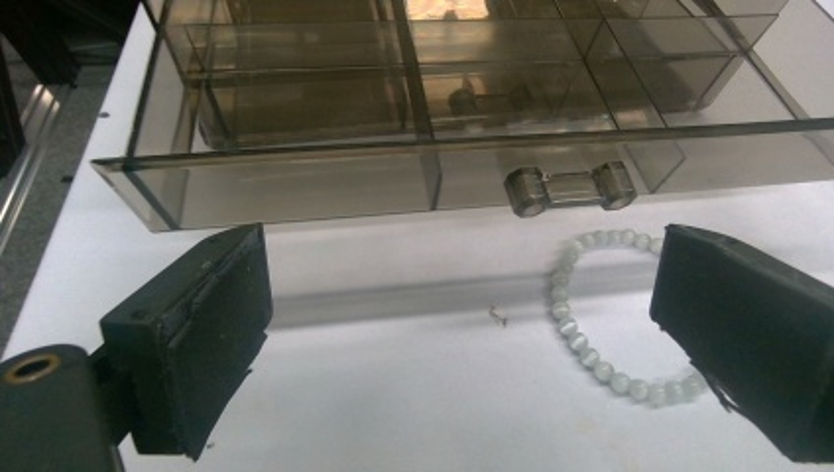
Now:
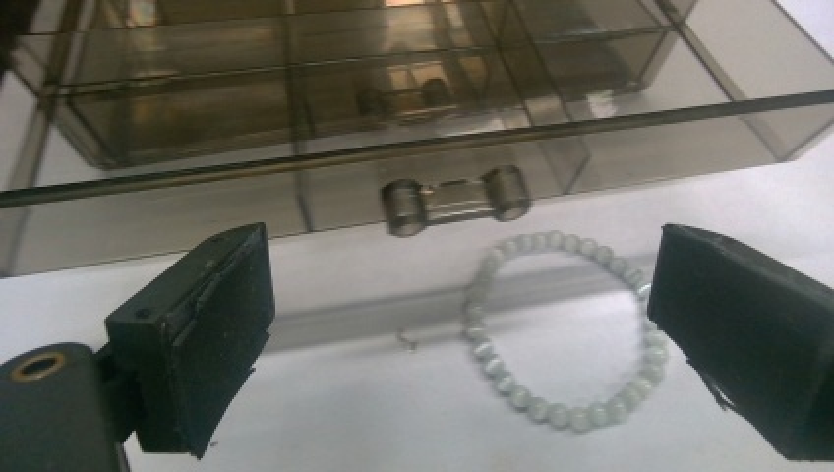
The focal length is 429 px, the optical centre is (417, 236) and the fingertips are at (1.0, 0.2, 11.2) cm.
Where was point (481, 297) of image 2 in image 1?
[564, 283]
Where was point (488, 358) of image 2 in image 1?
[574, 336]
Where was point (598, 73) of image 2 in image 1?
[667, 91]
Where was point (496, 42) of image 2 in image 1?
[583, 57]
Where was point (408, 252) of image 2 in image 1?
[495, 240]
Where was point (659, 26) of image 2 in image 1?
[728, 51]
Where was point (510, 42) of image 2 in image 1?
[598, 57]
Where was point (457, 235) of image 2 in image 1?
[537, 227]
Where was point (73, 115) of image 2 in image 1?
[208, 97]
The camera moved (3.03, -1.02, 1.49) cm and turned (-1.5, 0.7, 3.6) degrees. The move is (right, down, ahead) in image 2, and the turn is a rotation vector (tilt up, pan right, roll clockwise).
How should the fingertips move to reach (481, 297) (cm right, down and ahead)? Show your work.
Same point in image 1: (564, 283)
Lens distortion: small
With the camera's turn undone = (564, 283) rotated by (1.5, -0.7, -3.6) degrees = (560, 262)
Disparity in x = 560 - 481 = 79 px
Pixels from centre = 560 - 417 = 143 px
Depth = (focal length · move right - pixels from centre · move ahead) / disparity = (429 · 3.03 - 143 · 1.49) / 79 = (1299.87 - 213.07) / 79 = 1086.8 / 79 = 13.8 cm
Right of the camera = (x - centre x) · depth / focal length = (481 - 417) · 13.8 / 429 = 2.1 cm
Down from the camera = (y - centre y) · depth / focal length = (297 - 236) · 13.8 / 429 = 2.0 cm
Offset = (right, down, depth) - fingertips = (2.1, 2.0, 13.8) - (1.0, 0.2, 11.2) = (1.1, 1.8, 2.6) cm
If I closed now, would that point be between the fingertips? no
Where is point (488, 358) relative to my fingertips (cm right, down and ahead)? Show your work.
Same point in image 1: (574, 336)
Lens distortion: small
With the camera's turn undone = (574, 336) rotated by (1.5, -0.7, -3.6) degrees = (573, 314)
Disparity in x = 573 - 488 = 85 px
Pixels from centre = 573 - 417 = 156 px
Depth = (focal length · move right - pixels from centre · move ahead) / disparity = (429 · 3.03 - 156 · 1.49) / 85 = (1299.87 - 232.44) / 85 = 1067.43 / 85 = 12.6 cm
Right of the camera = (x - centre x) · depth / focal length = (488 - 417) · 12.6 / 429 = 2.1 cm
Down from the camera = (y - centre y) · depth / focal length = (358 - 236) · 12.6 / 429 = 3.6 cm
Offset = (right, down, depth) - fingertips = (2.1, 3.6, 12.6) - (1.0, 0.2, 11.2) = (1.1, 3.4, 1.4) cm
If I closed now, would that point be between the fingertips? no
